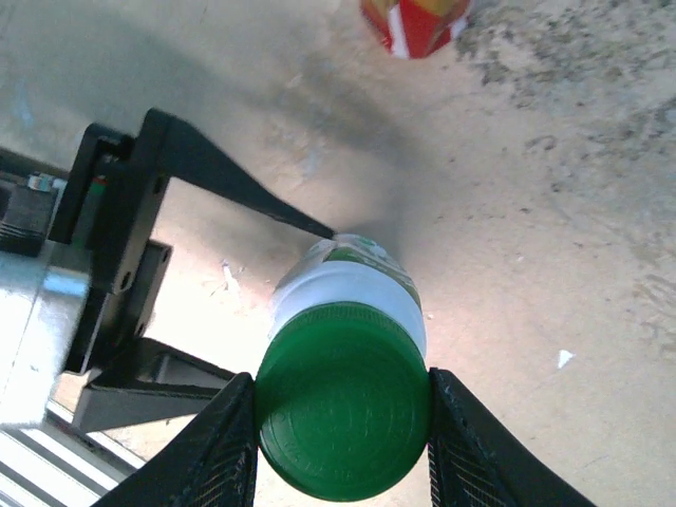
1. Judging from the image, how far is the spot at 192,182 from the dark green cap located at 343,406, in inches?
Best guess: 4.2 inches.
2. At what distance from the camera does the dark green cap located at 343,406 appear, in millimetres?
Around 88 millimetres.
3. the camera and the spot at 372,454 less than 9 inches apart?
Yes
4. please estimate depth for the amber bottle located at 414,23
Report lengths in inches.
Somewhere near 9.5 inches.
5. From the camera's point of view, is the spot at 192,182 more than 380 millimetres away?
No
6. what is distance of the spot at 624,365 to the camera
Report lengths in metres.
It's roughly 0.287 metres from the lens.
